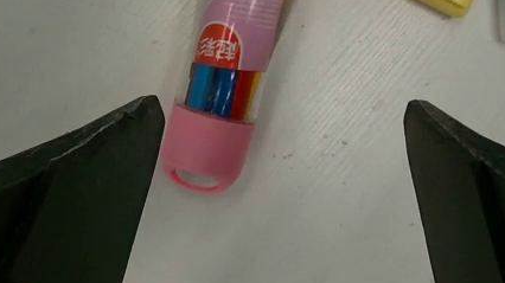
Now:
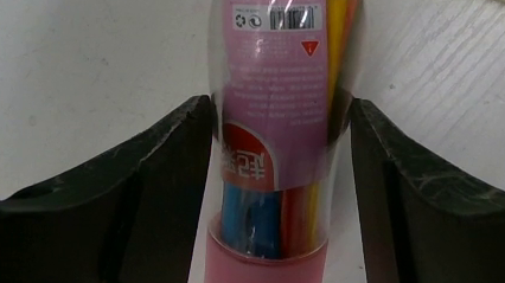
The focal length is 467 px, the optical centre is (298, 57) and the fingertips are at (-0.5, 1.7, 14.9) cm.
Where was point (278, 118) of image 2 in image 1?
[249, 20]
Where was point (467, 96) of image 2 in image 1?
[348, 36]
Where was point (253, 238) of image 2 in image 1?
[216, 100]
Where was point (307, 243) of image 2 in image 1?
[246, 114]
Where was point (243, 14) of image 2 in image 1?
out of view
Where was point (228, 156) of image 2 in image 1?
[209, 45]
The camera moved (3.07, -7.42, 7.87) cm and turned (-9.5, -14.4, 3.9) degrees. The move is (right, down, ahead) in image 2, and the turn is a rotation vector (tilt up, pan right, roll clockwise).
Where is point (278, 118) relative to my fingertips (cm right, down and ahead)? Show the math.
In image 1: (249, 20)
Lens distortion: small
Without the rotation = (249, 20) rotated by (9.5, 14.4, -3.9) degrees = (362, -61)
Shift in y = -61 − 118 = -179 px
Pixels from centre = -61 − 57 = -118 px
Depth = (focal length × move down − pixels from centre × move ahead) ÷ shift = (467 × (-7.42) − (-118) × 7.87) ÷ (-179) = (-3465.14 − (-928.66)) ÷ (-179) = -2536.48 ÷ (-179) = 14.2 cm
Right of the camera = (x − centre x) × depth ÷ focal length = (278 − 298) × 14.2 ÷ 467 = -0.6 cm
Down from the camera = (y − centre y) × depth ÷ focal length = (118 − 57) × 14.2 ÷ 467 = 1.9 cm
From the fingertips = (right, down, depth) − fingertips = (-0.6, 1.9, 14.2) − (-0.5, 1.7, 14.9) = (-0.1, 0.2, -0.7) cm
Would closing now pinch that exact spot? yes
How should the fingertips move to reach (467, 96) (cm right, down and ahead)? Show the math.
In image 1: (348, 36)
Lens distortion: small
Without the rotation = (348, 36) rotated by (9.5, 14.4, -3.9) degrees = (471, -55)
Shift in y = -55 − 96 = -151 px
Pixels from centre = -55 − 57 = -112 px
Depth = (focal length × move down − pixels from centre × move ahead) ÷ shift = (467 × (-7.42) − (-112) × 7.87) ÷ (-151) = (-3465.14 − (-881.44)) ÷ (-151) = -2583.7 ÷ (-151) = 17.1 cm
Right of the camera = (x − centre x) × depth ÷ focal length = (467 − 298) × 17.1 ÷ 467 = 6.2 cm
Down from the camera = (y − centre y) × depth ÷ focal length = (96 − 57) × 17.1 ÷ 467 = 1.4 cm
From the fingertips = (right, down, depth) − fingertips = (6.2, 1.4, 17.1) − (-0.5, 1.7, 14.9) = (6.7, -0.3, 2.2) cm
Would closing now pinch that exact spot? no
